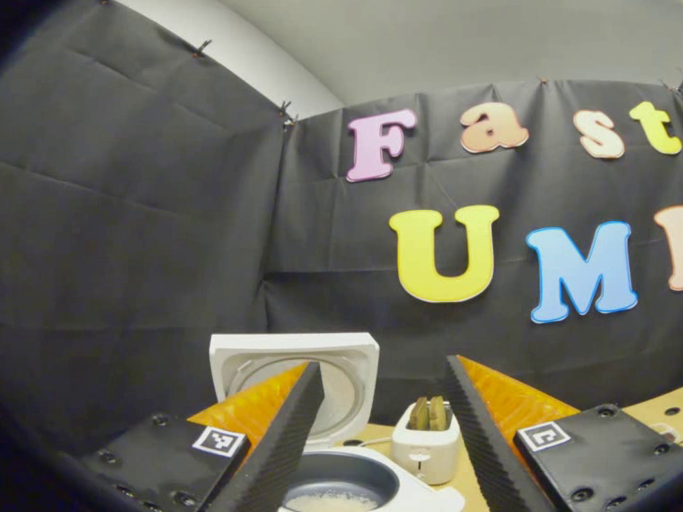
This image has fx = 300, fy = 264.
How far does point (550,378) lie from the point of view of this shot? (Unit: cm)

59 centimeters

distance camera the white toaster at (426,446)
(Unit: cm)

41 centimeters

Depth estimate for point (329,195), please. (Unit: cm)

110 centimeters

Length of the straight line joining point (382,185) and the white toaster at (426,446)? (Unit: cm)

90 centimeters

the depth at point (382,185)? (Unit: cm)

99 centimeters

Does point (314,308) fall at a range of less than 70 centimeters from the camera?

No

